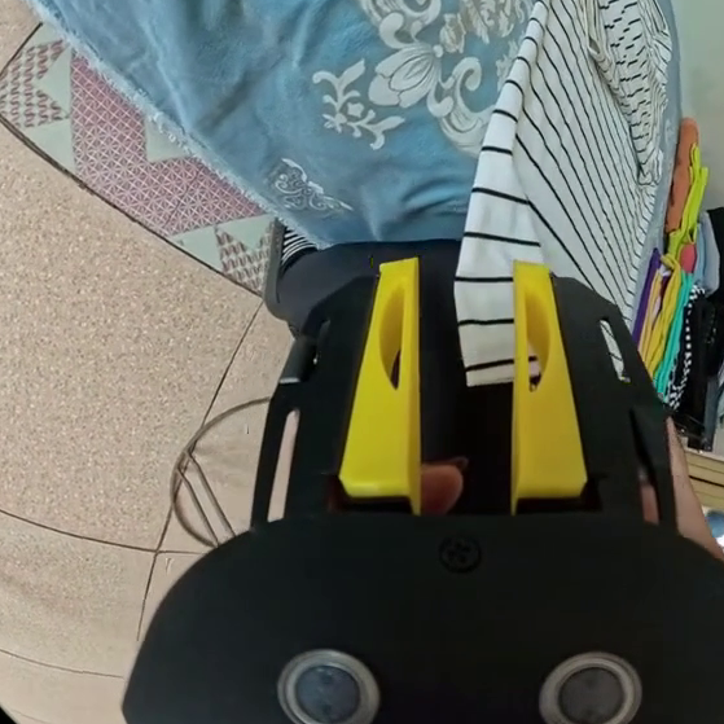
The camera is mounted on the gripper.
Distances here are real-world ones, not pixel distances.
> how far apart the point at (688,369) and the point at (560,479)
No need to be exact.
Approx. 1.01 metres.
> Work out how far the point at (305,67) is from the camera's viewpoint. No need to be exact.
Approx. 0.17 metres.
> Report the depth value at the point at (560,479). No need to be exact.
Approx. 0.06 metres.
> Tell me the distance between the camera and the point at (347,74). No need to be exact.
Approx. 0.17 metres.
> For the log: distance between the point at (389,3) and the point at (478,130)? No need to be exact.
Approx. 0.10 metres.
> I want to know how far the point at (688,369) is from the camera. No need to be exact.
Approx. 0.69 metres.
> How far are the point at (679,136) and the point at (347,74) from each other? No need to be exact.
Approx. 1.43 metres.
